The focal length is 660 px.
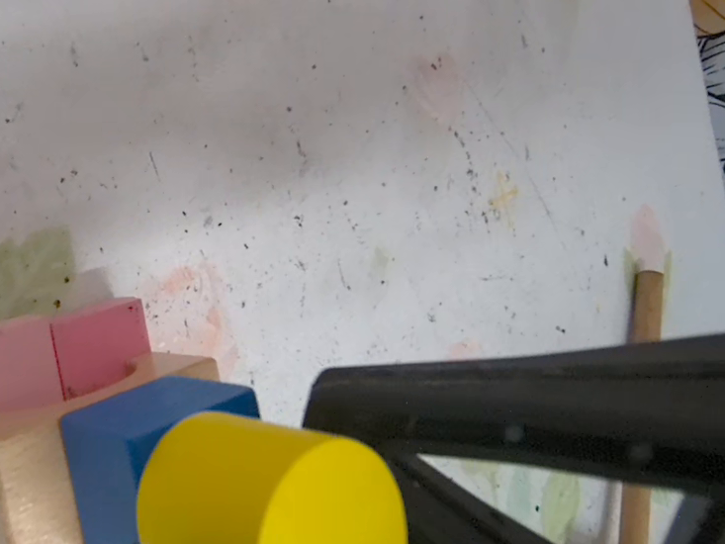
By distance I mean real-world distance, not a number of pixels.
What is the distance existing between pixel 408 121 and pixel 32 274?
0.190 m

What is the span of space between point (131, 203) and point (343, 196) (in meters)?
0.101

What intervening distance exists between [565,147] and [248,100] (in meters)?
0.218

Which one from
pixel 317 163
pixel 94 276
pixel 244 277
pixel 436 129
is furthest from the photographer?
pixel 436 129

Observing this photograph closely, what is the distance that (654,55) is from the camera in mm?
504

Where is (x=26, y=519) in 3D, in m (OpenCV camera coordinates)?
(-0.065, 0.047, 0.121)

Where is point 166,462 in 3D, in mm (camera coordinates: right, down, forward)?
(-31, 29, 103)

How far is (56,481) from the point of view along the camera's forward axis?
4.96 inches

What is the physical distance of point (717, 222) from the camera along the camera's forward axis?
1.822ft

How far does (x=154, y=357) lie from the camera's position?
0.558 ft

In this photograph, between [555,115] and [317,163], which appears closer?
[317,163]

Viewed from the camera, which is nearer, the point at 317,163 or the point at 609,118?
the point at 317,163

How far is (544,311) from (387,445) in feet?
0.920

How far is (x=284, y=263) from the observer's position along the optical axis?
10.23 inches

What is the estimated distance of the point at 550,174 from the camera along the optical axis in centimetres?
40.5

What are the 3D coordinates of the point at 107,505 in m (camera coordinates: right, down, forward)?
(-0.047, 0.042, 0.118)

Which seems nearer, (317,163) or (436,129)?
(317,163)

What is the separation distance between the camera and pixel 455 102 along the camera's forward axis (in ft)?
1.140

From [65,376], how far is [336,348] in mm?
135

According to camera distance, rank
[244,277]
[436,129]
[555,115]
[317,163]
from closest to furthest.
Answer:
[244,277], [317,163], [436,129], [555,115]

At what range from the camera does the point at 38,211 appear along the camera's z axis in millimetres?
183

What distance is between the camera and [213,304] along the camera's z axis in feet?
0.764
